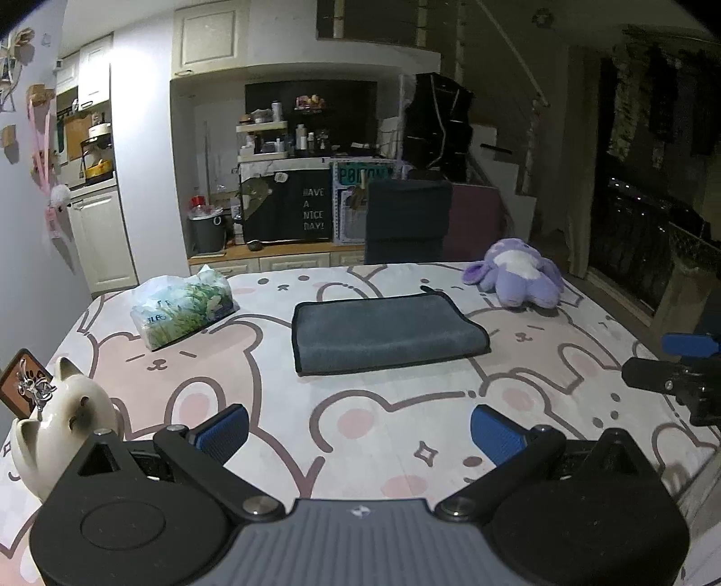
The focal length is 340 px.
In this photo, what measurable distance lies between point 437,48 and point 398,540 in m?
2.435

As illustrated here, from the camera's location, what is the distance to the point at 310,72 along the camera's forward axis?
5.765 feet

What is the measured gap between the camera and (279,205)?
2.097 metres

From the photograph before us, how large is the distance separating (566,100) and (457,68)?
140.4cm

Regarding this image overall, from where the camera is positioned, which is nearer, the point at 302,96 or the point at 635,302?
the point at 302,96

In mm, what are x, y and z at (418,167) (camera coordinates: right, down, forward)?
(382, -1048, 1975)

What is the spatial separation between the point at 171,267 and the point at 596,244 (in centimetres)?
360.2

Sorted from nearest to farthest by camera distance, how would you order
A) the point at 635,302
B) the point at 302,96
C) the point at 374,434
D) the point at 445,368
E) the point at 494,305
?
the point at 374,434, the point at 445,368, the point at 494,305, the point at 302,96, the point at 635,302

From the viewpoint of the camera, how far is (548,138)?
2334mm

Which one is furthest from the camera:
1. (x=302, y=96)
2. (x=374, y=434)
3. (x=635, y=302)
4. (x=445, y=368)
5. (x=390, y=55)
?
(x=635, y=302)

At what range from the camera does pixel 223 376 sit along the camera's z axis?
1.487 ft

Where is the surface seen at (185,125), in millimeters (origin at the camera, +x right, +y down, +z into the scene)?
(-1180, -1382, 1751)

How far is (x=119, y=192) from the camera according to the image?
1.682m

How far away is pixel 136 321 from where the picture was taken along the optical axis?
0.471m

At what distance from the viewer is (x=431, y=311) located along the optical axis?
0.595 meters

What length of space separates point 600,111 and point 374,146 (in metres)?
2.152

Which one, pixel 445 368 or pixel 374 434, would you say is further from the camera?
pixel 445 368

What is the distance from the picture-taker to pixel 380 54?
5.021 ft

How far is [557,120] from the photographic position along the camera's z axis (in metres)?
2.234

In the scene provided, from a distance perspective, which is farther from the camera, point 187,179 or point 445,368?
point 187,179

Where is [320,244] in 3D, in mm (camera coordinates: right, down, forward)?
(-268, -584, 2277)

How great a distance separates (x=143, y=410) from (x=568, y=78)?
3605 millimetres

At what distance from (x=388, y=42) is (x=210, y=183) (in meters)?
1.603
